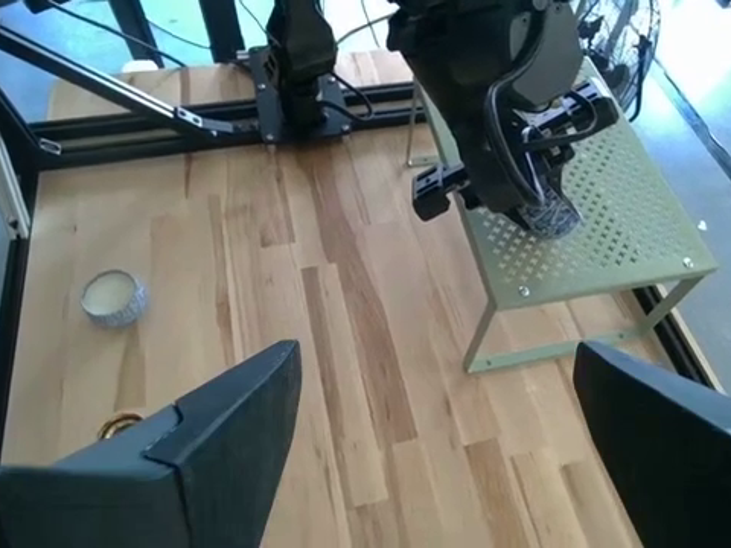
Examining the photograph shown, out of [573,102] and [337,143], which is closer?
[573,102]

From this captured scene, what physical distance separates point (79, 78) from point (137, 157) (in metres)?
0.135

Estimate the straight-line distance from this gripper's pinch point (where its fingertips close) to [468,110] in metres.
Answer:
0.295

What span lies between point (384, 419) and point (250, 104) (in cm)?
50.5

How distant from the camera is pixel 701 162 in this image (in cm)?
195.4

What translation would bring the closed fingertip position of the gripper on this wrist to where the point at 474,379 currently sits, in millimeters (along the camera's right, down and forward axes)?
(106, 101, 445)

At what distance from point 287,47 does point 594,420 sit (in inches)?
24.06

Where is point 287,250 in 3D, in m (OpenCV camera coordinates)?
(-0.098, -0.030, 0.640)

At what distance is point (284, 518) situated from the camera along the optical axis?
18.92 inches

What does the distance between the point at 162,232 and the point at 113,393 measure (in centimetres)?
21.1

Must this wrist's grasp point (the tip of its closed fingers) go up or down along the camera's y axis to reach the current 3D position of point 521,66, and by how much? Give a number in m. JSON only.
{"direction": "up", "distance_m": 0.152}

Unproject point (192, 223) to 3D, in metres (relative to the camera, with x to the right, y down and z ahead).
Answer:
(-0.223, -0.066, 0.659)

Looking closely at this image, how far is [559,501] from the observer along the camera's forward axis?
1.595ft

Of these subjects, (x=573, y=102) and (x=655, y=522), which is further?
(x=573, y=102)

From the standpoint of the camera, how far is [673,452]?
0.072 meters

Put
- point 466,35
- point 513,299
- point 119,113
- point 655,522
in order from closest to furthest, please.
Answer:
point 655,522 < point 466,35 < point 513,299 < point 119,113

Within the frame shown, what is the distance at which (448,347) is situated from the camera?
0.572 meters

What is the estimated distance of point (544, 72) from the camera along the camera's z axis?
31.8cm

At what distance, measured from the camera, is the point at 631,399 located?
0.082 m

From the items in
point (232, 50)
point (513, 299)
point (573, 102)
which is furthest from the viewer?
point (232, 50)

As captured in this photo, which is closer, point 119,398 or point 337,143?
point 119,398

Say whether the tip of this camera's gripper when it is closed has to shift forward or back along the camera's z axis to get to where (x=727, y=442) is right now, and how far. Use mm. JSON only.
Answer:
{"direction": "back", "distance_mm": 47}

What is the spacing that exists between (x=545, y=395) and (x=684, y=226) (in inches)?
9.07

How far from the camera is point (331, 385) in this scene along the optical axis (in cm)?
54.9

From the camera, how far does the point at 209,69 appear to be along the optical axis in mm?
813

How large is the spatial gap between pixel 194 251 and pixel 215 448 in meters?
0.603

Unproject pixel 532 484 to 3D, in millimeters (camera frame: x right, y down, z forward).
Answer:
(172, 217, 495)
